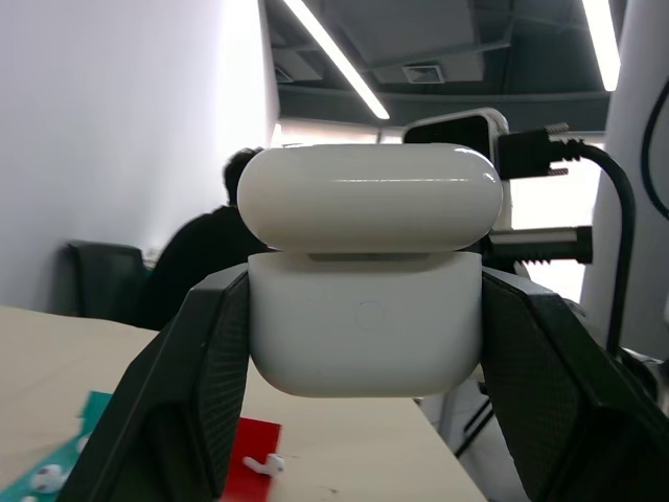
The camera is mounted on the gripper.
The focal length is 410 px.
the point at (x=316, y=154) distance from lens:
8cm
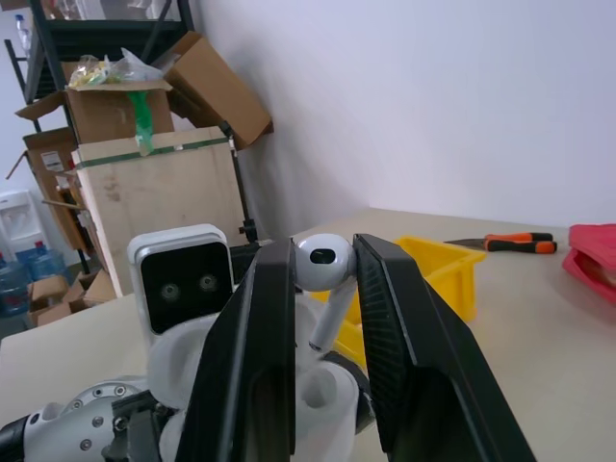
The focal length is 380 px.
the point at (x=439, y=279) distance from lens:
37cm
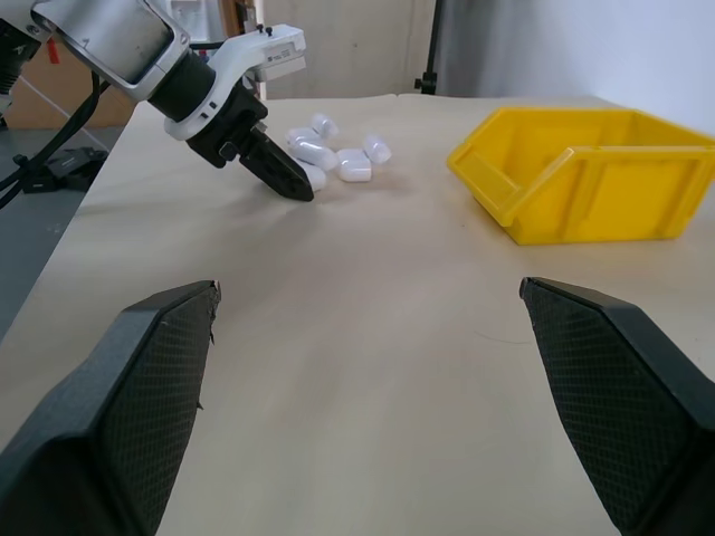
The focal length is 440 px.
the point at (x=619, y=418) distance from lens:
7cm
